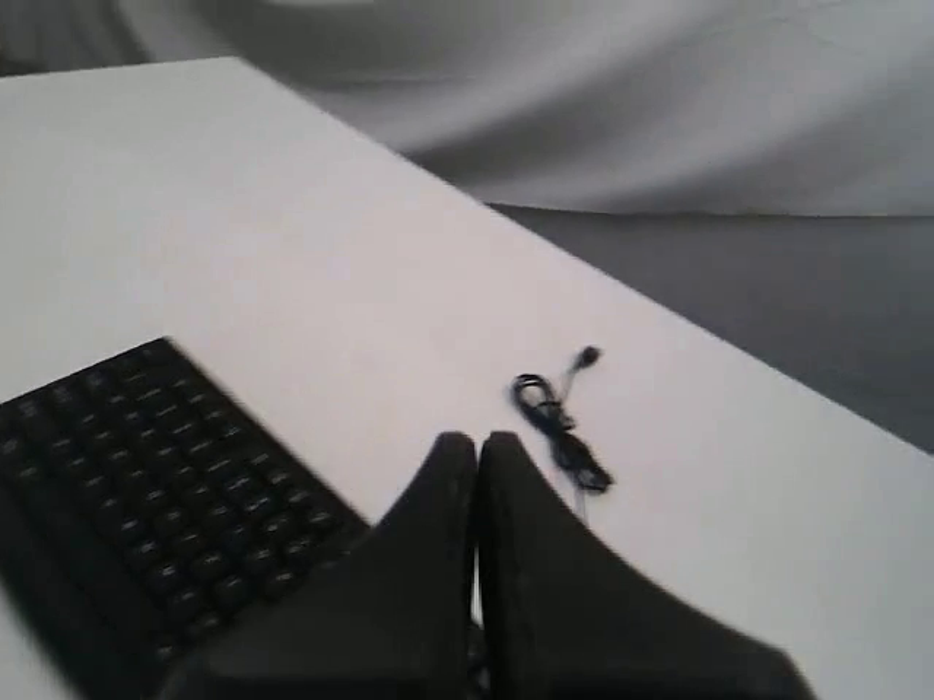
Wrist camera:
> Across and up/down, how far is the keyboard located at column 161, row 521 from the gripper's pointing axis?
left by 16.1 centimeters; down by 16.1 centimeters
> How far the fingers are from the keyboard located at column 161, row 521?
32.0 centimeters
